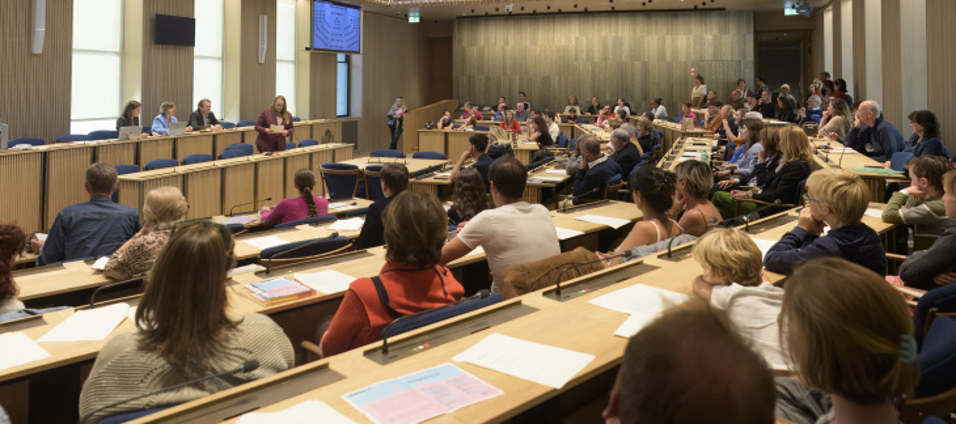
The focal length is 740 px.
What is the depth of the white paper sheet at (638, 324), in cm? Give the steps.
Edges: (624, 338), (658, 312)
Real size ~ 15.3 cm
Apparent size = sqrt((658 - 624)**2 + (338 - 312)**2) = 43 px
Distance from the camera = focal length * real size / apparent size = 740 * 15.3 / 43 = 263.3 cm
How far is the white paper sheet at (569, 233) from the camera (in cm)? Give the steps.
Edges: (555, 228), (583, 234)
Real size ~ 18.7 cm
Apparent size = sqrt((583 - 555)**2 + (234 - 228)**2) = 29 px
Distance from the camera = focal length * real size / apparent size = 740 * 18.7 / 29 = 477.2 cm
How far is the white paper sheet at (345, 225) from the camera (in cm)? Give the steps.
Edges: (327, 227), (364, 222)
Real size ~ 28.2 cm
Apparent size = sqrt((364 - 327)**2 + (227 - 222)**2) = 37 px
Distance from the camera = focal length * real size / apparent size = 740 * 28.2 / 37 = 564.0 cm
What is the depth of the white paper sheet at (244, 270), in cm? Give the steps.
Edges: (227, 272), (265, 267)
Real size ~ 19.5 cm
Apparent size = sqrt((265 - 227)**2 + (272 - 267)**2) = 38 px
Distance from the camera = focal length * real size / apparent size = 740 * 19.5 / 38 = 379.7 cm
